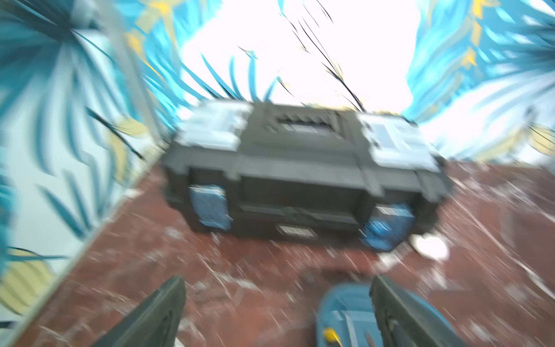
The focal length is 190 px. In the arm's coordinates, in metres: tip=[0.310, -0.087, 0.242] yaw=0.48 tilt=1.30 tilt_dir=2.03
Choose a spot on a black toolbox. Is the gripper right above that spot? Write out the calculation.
Black toolbox: pixel (300, 174)
Going straight down, the gripper lands: below the image
Error right in the image ≈ 0.036 m
Error up in the image ≈ 0.147 m
Image right, in the arm's axes = (cos(yaw), sin(yaw)) = (cos(0.48), sin(0.48)) = (0.887, 0.462)
Image up, in the arm's axes = (-sin(yaw), cos(yaw)) = (-0.462, 0.887)
Move = error right · image right + error up · image up = 0.036 · (0.887, 0.462) + 0.147 · (-0.462, 0.887) = (-0.036, 0.147) m
New position = tip + move = (0.310, -0.087) + (-0.036, 0.147) = (0.274, 0.060) m
Length of the move = √((-0.036)² + 0.147²) = 0.151 m
Lined up (within 0.02 m)? 0.151 ≥ 0.02, so no
